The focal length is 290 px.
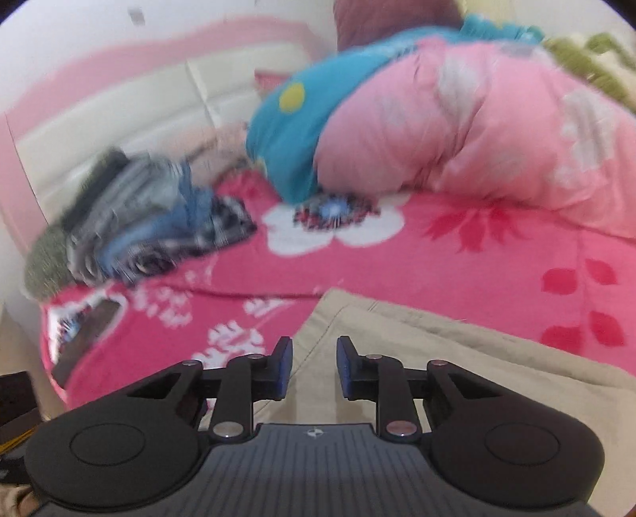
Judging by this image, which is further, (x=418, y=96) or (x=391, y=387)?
(x=418, y=96)

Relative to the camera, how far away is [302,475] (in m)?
0.04

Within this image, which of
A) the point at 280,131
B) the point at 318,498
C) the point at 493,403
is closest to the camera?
the point at 318,498

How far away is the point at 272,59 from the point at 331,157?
984 mm

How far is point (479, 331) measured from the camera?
18.0 centimetres

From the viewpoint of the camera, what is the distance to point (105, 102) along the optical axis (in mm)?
622

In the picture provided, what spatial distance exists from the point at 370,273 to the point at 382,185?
0.17 metres

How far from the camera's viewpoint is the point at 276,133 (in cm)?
49.2

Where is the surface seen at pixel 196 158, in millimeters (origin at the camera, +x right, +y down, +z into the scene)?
(-297, -288, 663)

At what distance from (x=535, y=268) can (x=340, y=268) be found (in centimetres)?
22.6

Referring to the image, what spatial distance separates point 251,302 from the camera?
32.5cm

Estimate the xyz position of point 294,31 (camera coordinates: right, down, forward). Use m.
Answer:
(-0.101, -1.165, 1.082)

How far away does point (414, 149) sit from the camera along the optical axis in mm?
364

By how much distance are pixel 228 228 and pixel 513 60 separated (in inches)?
20.60

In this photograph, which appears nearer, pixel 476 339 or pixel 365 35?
pixel 476 339

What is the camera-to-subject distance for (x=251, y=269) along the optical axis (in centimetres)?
37.7

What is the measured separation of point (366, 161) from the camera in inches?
15.54

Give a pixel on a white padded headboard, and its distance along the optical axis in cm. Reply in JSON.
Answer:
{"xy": [119, 119], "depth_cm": 66.9}
